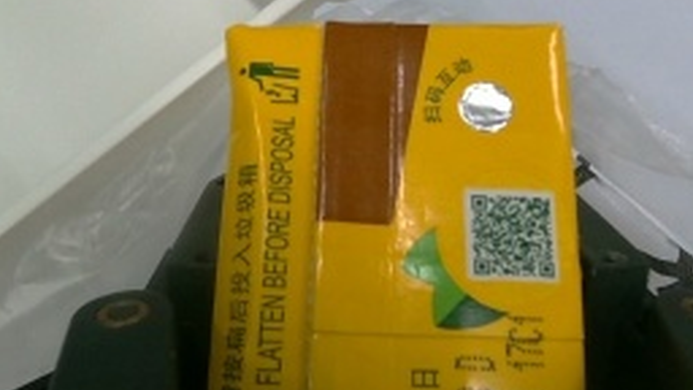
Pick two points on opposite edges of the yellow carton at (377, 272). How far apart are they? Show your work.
Real size ≈ 4.5 cm
Opposite edges: (220, 272), (577, 272)
Size in the image = 577 − 220 = 357 px
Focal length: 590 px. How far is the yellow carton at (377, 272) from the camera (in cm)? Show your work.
Depth = focal length × real size ÷ size in the image = 590 × 4.5 ÷ 357 = 7.4 cm
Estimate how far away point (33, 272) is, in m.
0.15
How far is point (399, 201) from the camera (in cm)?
7.5
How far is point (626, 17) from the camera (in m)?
0.26
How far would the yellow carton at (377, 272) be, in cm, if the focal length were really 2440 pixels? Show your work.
Depth = focal length × real size ÷ size in the image = 2440 × 4.5 ÷ 357 = 30.8 cm
